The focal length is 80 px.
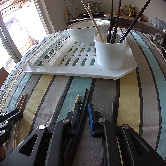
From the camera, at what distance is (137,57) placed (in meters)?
0.187

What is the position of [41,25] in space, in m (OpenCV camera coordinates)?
(-0.658, -0.916, 0.865)

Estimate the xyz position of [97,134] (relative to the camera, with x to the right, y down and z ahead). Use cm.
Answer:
(1.4, 5.0, 6.4)

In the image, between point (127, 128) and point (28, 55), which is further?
point (28, 55)

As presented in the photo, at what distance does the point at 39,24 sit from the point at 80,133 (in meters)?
1.450

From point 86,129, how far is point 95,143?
1.15 inches

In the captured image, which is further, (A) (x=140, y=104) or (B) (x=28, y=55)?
(B) (x=28, y=55)

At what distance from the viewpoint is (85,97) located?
5.71 inches

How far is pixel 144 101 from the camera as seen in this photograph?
0.115 metres

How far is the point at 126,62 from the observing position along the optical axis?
15.6 cm

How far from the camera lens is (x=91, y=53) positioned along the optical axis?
0.701 ft

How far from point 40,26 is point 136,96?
1462 mm

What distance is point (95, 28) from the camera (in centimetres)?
17.3

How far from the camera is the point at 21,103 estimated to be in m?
0.163

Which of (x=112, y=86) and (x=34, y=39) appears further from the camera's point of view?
(x=34, y=39)

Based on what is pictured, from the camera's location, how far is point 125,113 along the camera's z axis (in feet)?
0.371

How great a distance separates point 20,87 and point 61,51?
0.189 meters
